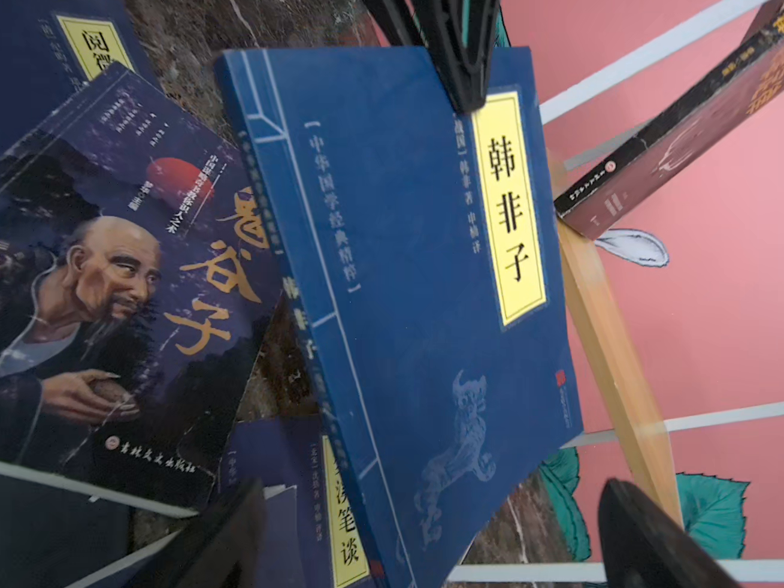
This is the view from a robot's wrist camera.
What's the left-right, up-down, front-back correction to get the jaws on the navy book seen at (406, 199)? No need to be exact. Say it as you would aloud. Left: one centimetre, up: five centimetres, forward: seven centimetres.
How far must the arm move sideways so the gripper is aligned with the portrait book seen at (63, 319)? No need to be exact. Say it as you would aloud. Left: sixteen centimetres.
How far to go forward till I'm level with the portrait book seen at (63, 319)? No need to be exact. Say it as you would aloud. Nine centimetres.
